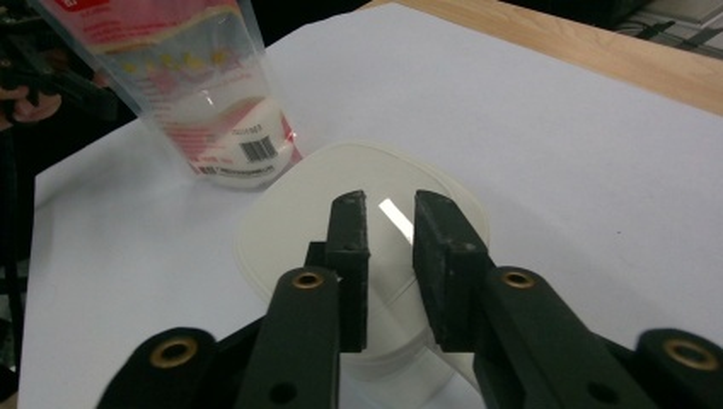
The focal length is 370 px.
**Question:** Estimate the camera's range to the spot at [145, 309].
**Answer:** Its depth is about 27.9 centimetres.

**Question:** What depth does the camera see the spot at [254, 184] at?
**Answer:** It's roughly 32.4 centimetres from the lens.

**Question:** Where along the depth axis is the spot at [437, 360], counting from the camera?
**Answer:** Looks like 19.9 centimetres.

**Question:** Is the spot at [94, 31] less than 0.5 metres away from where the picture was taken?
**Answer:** Yep

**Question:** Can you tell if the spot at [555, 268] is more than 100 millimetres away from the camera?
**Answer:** Yep

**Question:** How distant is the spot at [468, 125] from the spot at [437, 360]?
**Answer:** That's roughly 19.3 centimetres.

